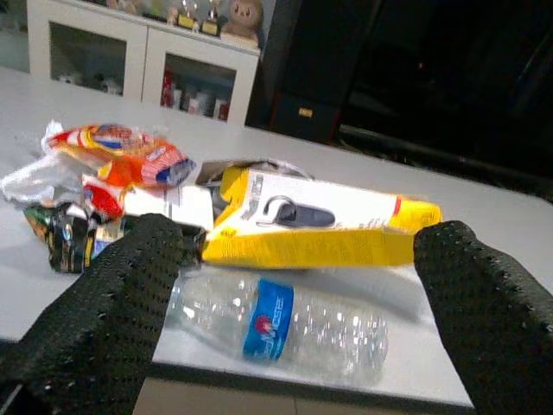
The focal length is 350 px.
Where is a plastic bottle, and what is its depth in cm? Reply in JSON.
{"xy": [281, 324], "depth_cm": 20.8}
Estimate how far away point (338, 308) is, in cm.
23.8
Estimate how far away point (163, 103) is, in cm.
116.2
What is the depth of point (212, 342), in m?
0.227
